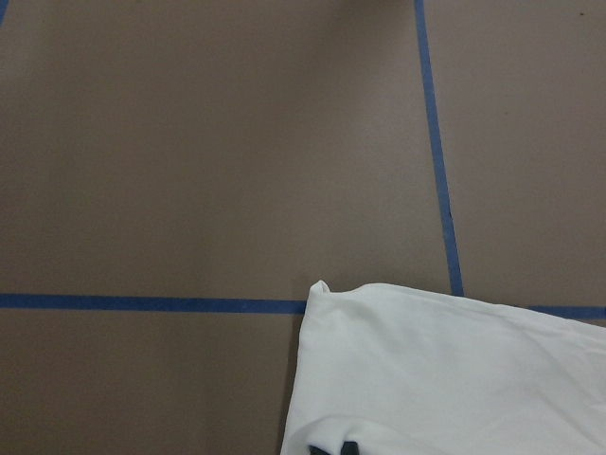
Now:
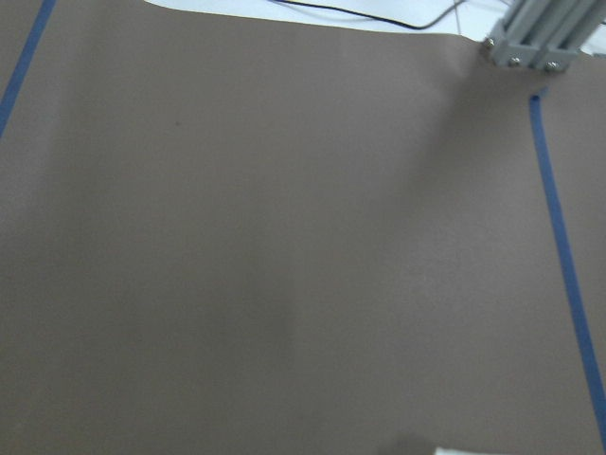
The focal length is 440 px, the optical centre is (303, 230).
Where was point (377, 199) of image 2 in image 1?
[288, 56]
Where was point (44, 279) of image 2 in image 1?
[39, 106]
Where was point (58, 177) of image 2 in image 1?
[45, 39]
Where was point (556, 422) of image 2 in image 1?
[406, 199]
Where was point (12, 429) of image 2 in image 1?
[23, 197]
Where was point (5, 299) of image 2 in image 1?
[12, 118]
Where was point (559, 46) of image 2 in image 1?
out of view
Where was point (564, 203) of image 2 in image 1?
[434, 60]
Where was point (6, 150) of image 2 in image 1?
[4, 20]
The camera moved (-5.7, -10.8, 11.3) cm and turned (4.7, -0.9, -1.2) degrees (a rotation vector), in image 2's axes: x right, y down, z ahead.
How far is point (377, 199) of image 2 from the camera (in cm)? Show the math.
Same point in image 1: (288, 56)
Lens distortion: small
Without the rotation = (288, 56) rotated by (-4.7, 0.9, 1.2) degrees = (298, 96)
Shift in y = 96 - 199 = -103 px
Pixels from centre = 96 - 230 = -134 px
Depth = (focal length * move down - pixels from centre * move ahead) / shift = (440 * (-10.8) - (-134) * 11.3) / (-103) = (-4752 - (-1514.2)) / (-103) = -3237.8 / (-103) = 31.4 cm
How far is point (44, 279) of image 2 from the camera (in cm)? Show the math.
Same point in image 1: (39, 106)
Lens distortion: small
Without the rotation = (39, 106) rotated by (-4.7, 0.9, 1.2) degrees = (56, 140)
Shift in y = 140 - 279 = -139 px
Pixels from centre = 140 - 230 = -90 px
Depth = (focal length * move down - pixels from centre * move ahead) / shift = (440 * (-10.8) - (-90) * 11.3) / (-139) = (-4752 - (-1017)) / (-139) = -3735 / (-139) = 26.9 cm
